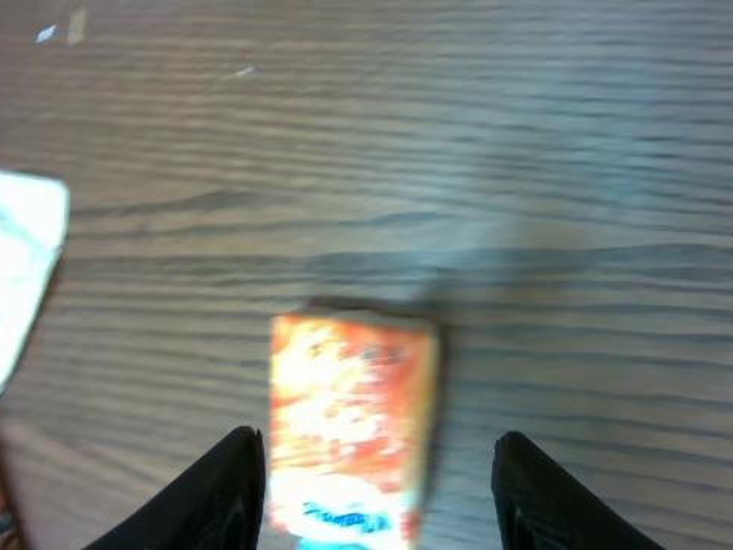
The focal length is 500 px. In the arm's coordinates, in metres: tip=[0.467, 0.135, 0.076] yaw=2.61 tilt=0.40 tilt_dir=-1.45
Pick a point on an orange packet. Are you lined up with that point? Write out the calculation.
Orange packet: pixel (355, 358)
Spot straight below the gripper: (430, 367)
Error right in the picture: about -0.023 m
Error up in the picture: about 0.002 m
Picture right, in the arm's axes = (cos(yaw), sin(yaw)) = (cos(2.61), sin(2.61)) = (-0.862, 0.507)
Picture up, in the arm's axes = (-sin(yaw), cos(yaw)) = (-0.507, -0.862)
Move = error right * picture right + error up * picture up = -0.023 * (-0.862, 0.507) + 0.002 * (-0.507, -0.862) = (0.019, -0.013) m
Goal = tip + move = (0.467, 0.135) + (0.019, -0.013) = (0.486, 0.122) m
Length of the move = sqrt(0.019^2 + (-0.013)^2) = 0.023 m
Lined up (within 0.02 m)? 0.023 >= 0.02, so no
